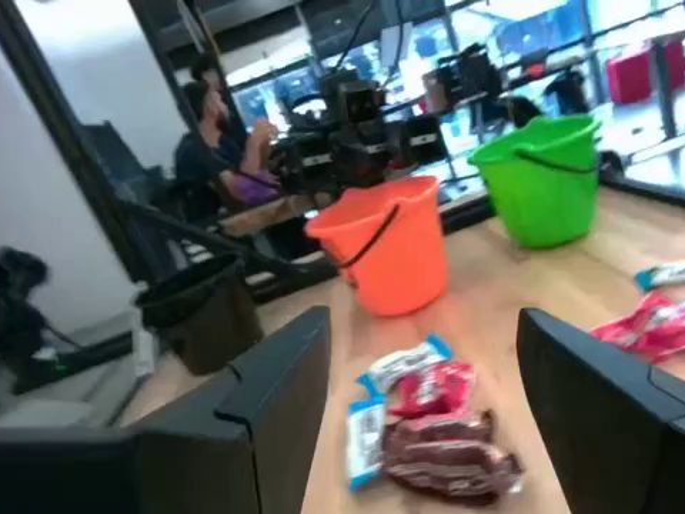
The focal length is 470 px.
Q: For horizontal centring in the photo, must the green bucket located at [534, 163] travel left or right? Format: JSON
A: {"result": "left"}
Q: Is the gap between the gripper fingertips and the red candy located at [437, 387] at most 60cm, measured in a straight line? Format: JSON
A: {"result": true}
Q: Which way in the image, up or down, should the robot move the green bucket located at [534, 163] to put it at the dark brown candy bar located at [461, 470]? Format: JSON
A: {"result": "down"}
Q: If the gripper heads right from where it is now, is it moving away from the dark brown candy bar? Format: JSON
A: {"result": false}
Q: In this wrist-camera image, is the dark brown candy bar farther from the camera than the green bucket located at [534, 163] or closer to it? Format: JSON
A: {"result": "closer"}
